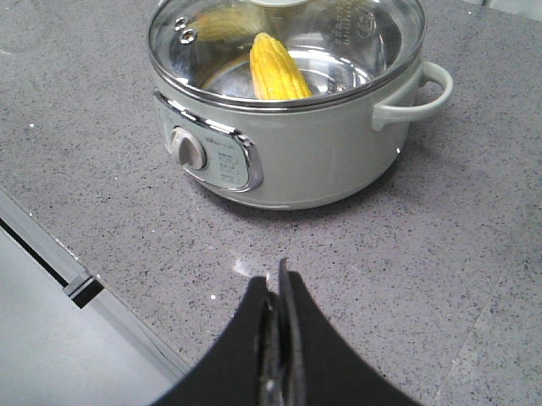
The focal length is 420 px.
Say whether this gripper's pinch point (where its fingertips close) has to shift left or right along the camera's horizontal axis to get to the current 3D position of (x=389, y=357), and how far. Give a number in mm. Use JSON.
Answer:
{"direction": "right", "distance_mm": 88}

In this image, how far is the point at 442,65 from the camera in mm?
544

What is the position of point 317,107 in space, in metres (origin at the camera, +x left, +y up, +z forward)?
(-0.035, 0.061, 0.298)

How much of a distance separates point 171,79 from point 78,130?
23.3 centimetres

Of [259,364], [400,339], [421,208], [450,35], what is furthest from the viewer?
[450,35]

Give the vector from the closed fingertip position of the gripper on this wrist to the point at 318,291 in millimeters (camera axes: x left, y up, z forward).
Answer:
(-39, -51, 236)

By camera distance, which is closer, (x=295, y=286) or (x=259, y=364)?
(x=259, y=364)

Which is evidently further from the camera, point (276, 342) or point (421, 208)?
point (421, 208)

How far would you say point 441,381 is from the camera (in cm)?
30.2

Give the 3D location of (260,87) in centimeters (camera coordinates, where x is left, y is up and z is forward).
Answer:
(0.7, 10.2, 40.1)

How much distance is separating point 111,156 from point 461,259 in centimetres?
37.7

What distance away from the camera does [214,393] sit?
0.064 meters

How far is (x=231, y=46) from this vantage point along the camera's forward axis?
0.449 metres

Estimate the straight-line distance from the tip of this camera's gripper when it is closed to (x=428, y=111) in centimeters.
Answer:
24.2

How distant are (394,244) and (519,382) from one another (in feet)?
0.444

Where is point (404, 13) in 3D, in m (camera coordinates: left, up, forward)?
(-0.119, 0.157, 0.367)

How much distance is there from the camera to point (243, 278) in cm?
36.5

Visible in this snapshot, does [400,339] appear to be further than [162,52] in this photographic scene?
No

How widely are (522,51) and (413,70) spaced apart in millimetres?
326

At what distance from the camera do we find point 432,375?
0.998 feet

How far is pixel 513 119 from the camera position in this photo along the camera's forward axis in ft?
1.542

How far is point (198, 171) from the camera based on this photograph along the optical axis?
36.8 centimetres

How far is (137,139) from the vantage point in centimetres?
49.3

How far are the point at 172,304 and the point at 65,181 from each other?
20.3 centimetres

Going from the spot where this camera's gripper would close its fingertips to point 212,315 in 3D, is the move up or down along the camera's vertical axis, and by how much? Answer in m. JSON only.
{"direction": "down", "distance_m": 0.069}

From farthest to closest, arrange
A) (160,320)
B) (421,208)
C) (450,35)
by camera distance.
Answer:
(450,35), (421,208), (160,320)

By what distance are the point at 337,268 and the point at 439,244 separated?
0.094 m
